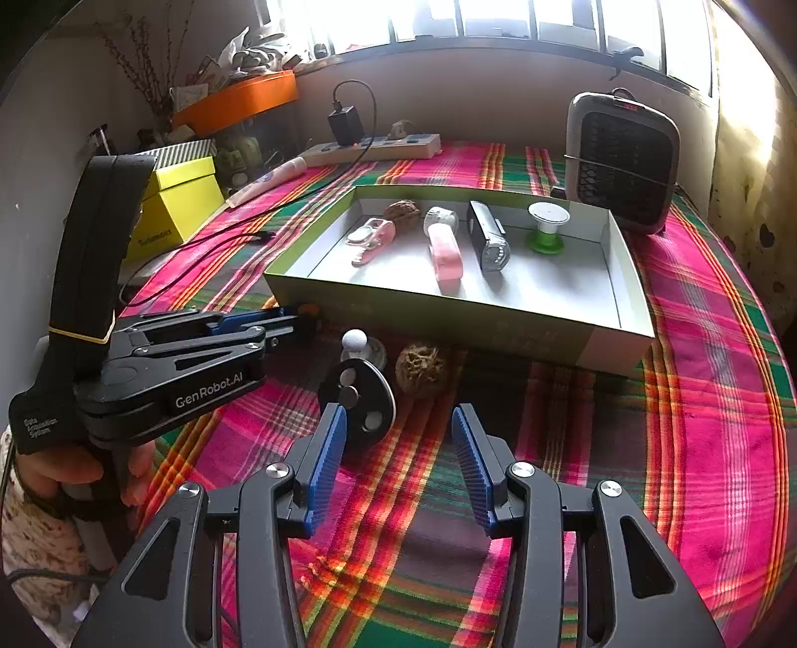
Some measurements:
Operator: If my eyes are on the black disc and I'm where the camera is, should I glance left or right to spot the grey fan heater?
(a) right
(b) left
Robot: (a) right
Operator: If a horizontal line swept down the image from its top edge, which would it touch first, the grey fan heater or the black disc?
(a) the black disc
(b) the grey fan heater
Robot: (b) the grey fan heater
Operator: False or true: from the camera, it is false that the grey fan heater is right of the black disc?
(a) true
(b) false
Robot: (b) false
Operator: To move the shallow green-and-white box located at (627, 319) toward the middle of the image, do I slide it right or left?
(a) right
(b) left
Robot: (b) left
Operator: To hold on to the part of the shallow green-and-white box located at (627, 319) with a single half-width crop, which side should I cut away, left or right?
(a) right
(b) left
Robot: (b) left
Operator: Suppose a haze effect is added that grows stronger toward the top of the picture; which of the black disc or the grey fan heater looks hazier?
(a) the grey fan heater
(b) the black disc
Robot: (a) the grey fan heater
